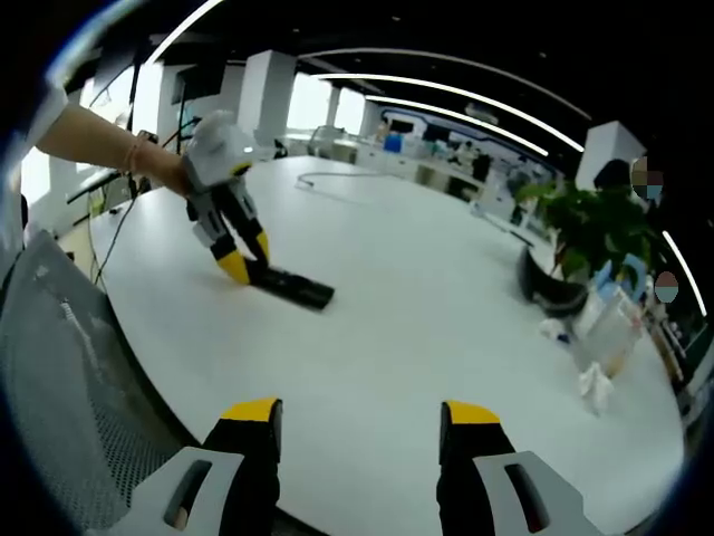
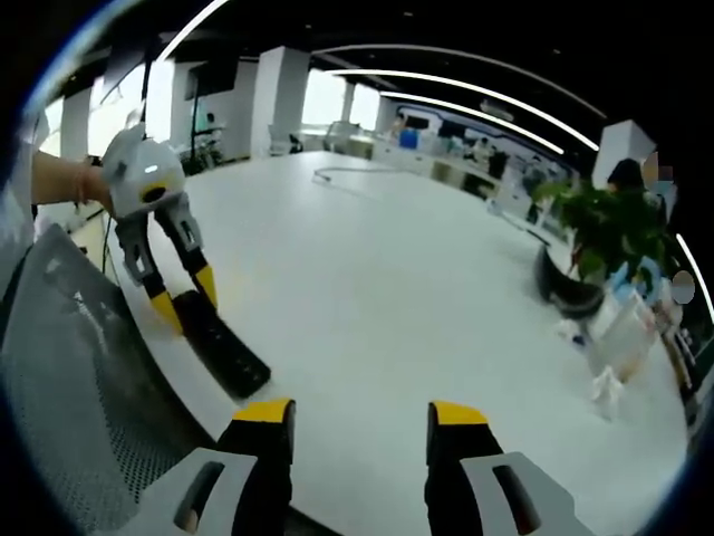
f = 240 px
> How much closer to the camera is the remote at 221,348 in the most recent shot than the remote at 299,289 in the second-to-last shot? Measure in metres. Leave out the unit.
0.093
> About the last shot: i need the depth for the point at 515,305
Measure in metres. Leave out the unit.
0.327
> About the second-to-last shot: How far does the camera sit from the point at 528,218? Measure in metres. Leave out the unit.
1.811
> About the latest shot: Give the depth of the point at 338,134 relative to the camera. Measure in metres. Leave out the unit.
2.449
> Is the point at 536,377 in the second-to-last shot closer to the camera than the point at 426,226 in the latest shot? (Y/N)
Y.
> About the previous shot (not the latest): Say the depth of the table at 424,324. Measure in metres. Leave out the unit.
0.283
